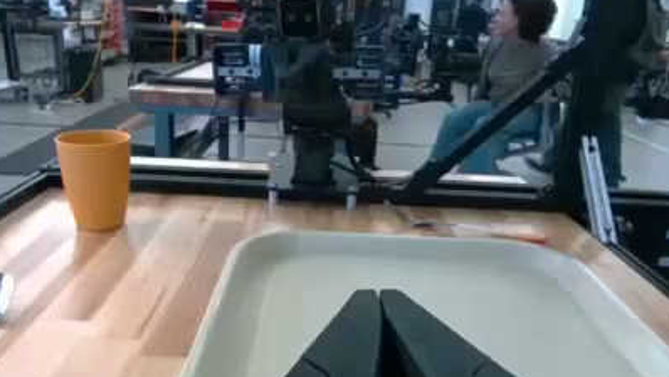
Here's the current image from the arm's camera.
> What's the depth of the surface at <143, 305> in this frame?
465 millimetres
> What's the depth of the surface at <298, 322> in this frame?
451 millimetres
> What's the depth of the surface at <473, 223> in this frame?
712 millimetres
> What's the depth of the surface at <437, 268> in this frame?
565 millimetres
> What's the depth of the surface at <331, 54> in this frame?
602 millimetres
> What's the depth of the surface at <56, 46> in this frame?
5122 millimetres
> please estimate depth for the surface at <63, 292>
478 millimetres
> What distance is there between the surface at <56, 46> and the surface at <473, 223>?
5387 millimetres
